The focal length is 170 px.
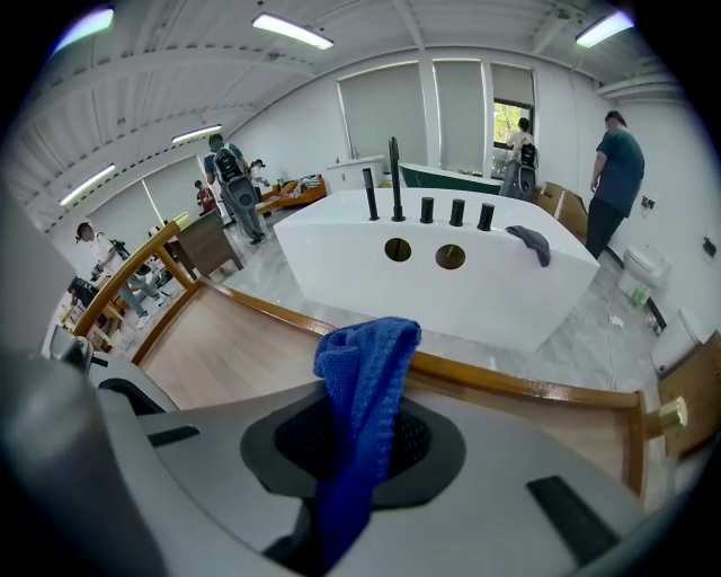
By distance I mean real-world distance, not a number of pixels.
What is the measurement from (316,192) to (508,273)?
3.906m

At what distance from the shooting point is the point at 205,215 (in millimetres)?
1301

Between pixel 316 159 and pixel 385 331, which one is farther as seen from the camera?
pixel 316 159

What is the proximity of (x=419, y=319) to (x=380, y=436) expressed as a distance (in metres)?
0.872

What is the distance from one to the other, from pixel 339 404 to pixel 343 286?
901 millimetres

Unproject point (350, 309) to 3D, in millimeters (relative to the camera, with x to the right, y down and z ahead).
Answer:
(-40, 71, 1083)

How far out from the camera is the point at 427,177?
5.471ft

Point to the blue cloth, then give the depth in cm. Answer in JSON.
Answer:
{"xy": [366, 362], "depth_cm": 7.9}

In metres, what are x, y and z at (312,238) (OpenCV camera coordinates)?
(-0.222, -0.298, 0.810)

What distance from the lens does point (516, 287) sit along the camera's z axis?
1.673ft

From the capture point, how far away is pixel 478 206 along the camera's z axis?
2.728ft

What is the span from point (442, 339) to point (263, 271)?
5.871ft

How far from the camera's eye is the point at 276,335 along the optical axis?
0.529ft

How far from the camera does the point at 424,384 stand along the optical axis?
0.106 metres

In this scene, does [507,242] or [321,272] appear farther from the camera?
[321,272]

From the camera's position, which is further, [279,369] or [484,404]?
[279,369]

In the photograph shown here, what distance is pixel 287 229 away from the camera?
0.837 meters

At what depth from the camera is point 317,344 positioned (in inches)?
5.71
